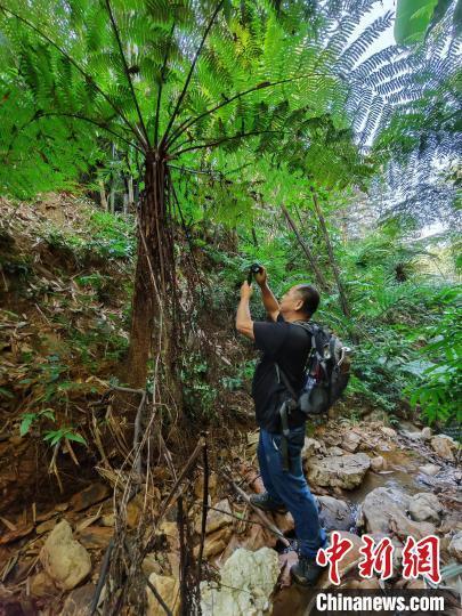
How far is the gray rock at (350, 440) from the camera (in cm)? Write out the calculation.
Endpoints: (350, 431), (350, 452)
Real span: about 24.2 cm
Span in pixels = 452 - 431 = 21 px
Focal length: about 300 px
Distance from the camera = focal length * real span / span in pixels = 300 * 24.2 / 21 = 345.7 cm
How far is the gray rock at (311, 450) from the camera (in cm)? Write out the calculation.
Endpoints: (305, 436), (305, 460)
Real span: about 23.5 cm
Span in pixels = 460 - 436 = 24 px
Distance from the camera = focal length * real span / span in pixels = 300 * 23.5 / 24 = 293.8 cm
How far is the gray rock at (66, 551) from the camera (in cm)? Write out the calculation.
Endpoints: (48, 534), (81, 583)
Real span: about 32.1 cm
Span in pixels = sqrt((81 - 48)^2 + (583 - 534)^2) = 59 px
Distance from the camera = focal length * real span / span in pixels = 300 * 32.1 / 59 = 163.2 cm
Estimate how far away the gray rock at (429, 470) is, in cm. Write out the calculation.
Endpoints: (419, 467), (438, 472)
Real span: about 21.2 cm
Span in pixels = sqrt((438 - 419)^2 + (472 - 467)^2) = 20 px
Distance from the camera = focal length * real span / span in pixels = 300 * 21.2 / 20 = 318.0 cm
